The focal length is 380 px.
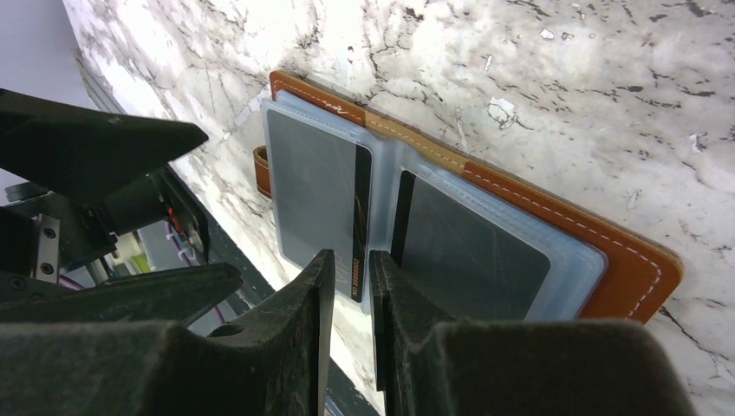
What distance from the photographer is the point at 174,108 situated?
0.997 feet

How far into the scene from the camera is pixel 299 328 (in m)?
0.075

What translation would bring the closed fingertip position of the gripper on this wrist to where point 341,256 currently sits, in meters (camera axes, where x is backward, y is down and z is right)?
(-0.020, 0.003, -0.006)

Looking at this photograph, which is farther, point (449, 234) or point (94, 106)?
point (94, 106)

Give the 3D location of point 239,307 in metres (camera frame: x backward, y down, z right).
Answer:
(-0.391, 0.101, -0.136)

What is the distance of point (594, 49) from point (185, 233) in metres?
0.427

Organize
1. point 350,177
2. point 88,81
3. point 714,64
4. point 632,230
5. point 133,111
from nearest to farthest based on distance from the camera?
point 714,64 < point 632,230 < point 350,177 < point 133,111 < point 88,81

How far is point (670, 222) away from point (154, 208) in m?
0.440

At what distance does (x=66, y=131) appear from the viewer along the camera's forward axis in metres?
0.157

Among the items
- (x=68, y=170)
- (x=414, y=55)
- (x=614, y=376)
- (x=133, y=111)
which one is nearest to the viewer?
(x=614, y=376)

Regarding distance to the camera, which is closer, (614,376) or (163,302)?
(614,376)

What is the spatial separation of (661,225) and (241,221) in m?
0.266

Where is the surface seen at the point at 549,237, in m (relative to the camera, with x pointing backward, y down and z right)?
(-0.096, 0.007, 0.046)

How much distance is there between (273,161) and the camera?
16.7 centimetres

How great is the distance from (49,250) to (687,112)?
0.239 meters

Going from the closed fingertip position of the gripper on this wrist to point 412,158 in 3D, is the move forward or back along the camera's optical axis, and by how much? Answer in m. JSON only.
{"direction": "back", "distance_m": 0.027}

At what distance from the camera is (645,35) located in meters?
0.073

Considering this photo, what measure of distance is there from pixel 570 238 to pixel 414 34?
7.2 centimetres

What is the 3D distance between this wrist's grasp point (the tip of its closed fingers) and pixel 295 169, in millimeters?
45

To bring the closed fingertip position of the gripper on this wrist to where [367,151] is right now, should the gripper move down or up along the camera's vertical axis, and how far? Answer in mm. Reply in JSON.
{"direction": "up", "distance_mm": 39}

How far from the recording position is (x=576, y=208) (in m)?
0.095

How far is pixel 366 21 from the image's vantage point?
0.123m

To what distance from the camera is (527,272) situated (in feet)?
0.336

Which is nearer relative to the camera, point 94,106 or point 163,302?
point 163,302

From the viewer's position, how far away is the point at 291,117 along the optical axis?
0.147 metres

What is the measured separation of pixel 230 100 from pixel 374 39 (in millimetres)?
128

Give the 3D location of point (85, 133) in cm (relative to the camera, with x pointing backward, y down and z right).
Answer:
(-16.1, -3.3, -12.4)
